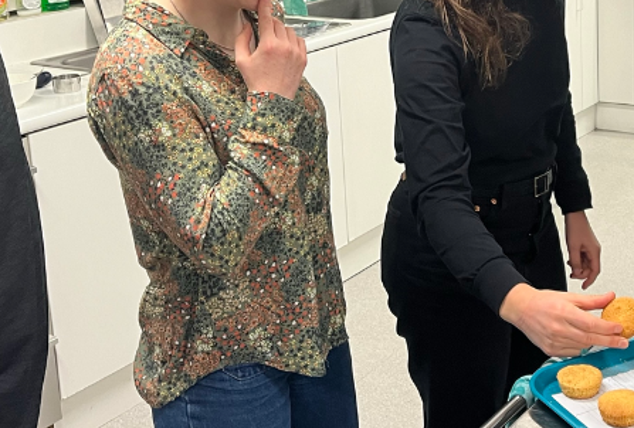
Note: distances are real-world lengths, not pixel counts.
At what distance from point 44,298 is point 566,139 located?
1041 millimetres

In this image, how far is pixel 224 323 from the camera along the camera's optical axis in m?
1.44

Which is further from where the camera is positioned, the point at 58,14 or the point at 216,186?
the point at 58,14

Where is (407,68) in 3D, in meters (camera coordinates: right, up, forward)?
(0.14, 0.23, 1.58)

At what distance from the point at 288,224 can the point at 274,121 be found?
18cm

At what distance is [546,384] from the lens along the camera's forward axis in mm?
1303

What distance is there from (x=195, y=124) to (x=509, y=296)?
471 millimetres

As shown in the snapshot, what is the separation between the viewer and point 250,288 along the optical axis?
4.77 feet

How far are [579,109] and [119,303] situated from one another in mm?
2943

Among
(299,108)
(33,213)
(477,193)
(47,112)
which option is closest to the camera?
(33,213)

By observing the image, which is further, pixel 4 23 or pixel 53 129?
pixel 4 23

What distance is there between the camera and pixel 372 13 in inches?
172

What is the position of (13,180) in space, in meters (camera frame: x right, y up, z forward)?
(-0.30, 0.04, 1.10)

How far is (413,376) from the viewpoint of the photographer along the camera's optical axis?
6.09 ft

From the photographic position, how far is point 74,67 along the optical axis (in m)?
3.17

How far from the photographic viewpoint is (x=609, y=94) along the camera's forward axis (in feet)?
16.8

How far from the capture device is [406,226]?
5.68ft

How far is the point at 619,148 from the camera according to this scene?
4.94m

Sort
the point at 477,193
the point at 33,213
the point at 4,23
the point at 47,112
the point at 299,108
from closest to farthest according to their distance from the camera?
the point at 33,213 → the point at 299,108 → the point at 477,193 → the point at 47,112 → the point at 4,23

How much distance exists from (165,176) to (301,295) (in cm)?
30

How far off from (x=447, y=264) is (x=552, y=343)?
22 centimetres

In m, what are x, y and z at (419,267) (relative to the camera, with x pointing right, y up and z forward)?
(0.17, -0.09, 1.72)
